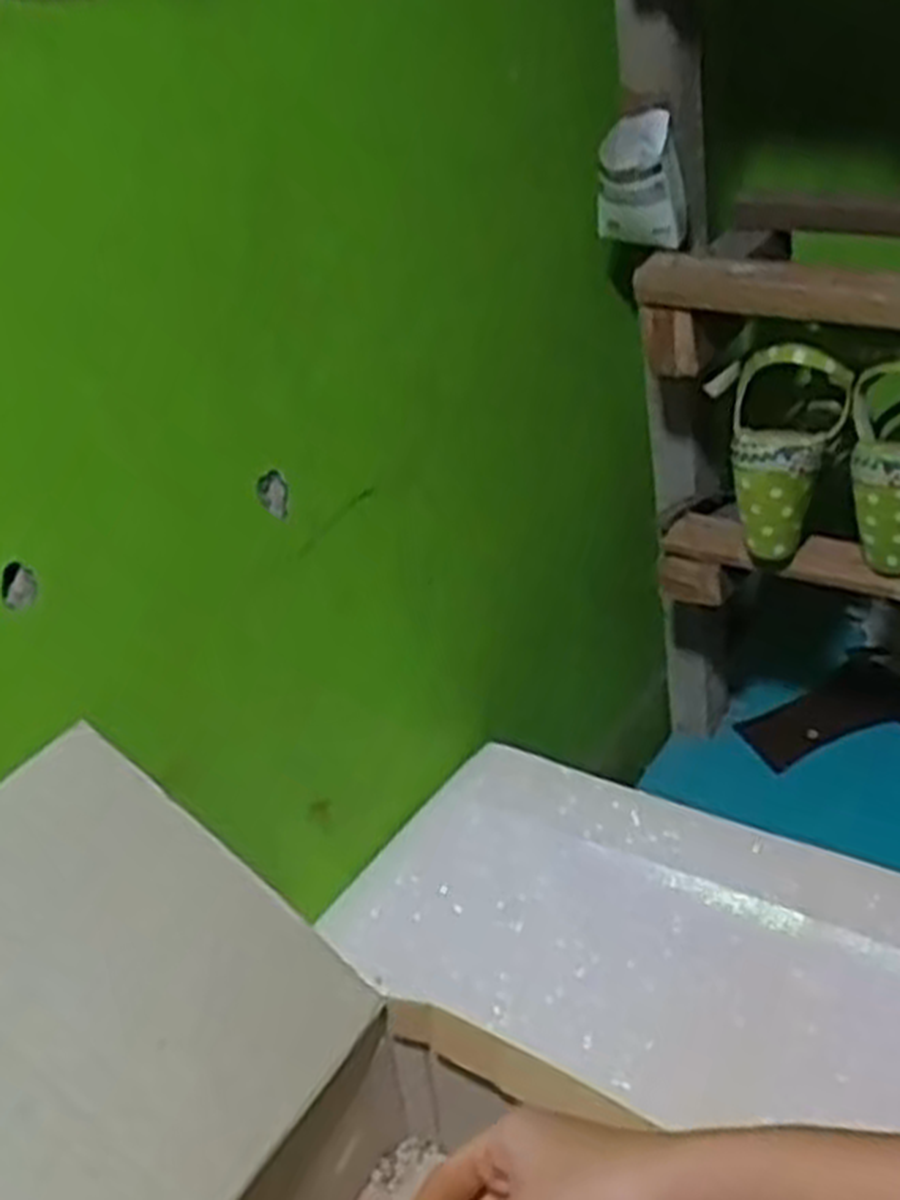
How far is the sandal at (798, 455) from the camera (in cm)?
81.9
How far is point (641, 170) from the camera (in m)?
0.774
